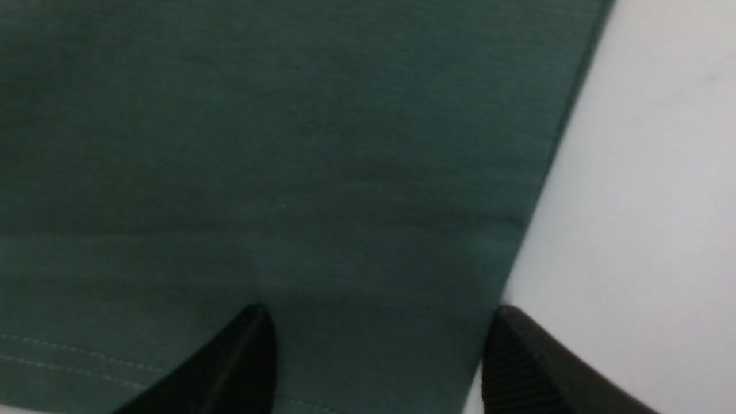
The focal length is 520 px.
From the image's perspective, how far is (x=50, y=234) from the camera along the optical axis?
4.73 inches

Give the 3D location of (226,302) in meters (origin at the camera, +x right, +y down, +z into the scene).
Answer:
(-0.034, 0.021, 0.123)

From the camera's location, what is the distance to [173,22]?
0.103m

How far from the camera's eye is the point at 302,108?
10.9cm

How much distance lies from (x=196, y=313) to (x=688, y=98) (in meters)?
0.118

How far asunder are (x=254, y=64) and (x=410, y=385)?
8.3cm

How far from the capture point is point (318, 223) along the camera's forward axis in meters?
0.116

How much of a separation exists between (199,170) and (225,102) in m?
0.016

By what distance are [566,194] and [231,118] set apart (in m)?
0.076

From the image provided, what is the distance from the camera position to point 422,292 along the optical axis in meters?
0.121

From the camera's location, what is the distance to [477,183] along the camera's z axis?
11.3 centimetres

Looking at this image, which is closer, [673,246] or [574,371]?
[574,371]

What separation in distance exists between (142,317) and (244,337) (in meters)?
0.044

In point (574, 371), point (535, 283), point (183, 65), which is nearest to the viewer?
point (574, 371)

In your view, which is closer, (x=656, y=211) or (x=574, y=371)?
(x=574, y=371)

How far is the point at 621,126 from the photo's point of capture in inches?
4.36

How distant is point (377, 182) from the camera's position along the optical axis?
0.371 feet

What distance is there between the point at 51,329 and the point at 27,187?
37mm

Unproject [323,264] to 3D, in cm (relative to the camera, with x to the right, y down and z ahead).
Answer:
(-1.1, 1.2, 11.9)

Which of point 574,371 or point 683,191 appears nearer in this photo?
point 574,371

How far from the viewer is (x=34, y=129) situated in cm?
11.3

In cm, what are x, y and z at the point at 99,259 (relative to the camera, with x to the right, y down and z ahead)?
(-6.3, 1.1, 12.2)

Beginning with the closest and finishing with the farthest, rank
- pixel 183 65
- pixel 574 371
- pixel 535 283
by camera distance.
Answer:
1. pixel 574 371
2. pixel 183 65
3. pixel 535 283
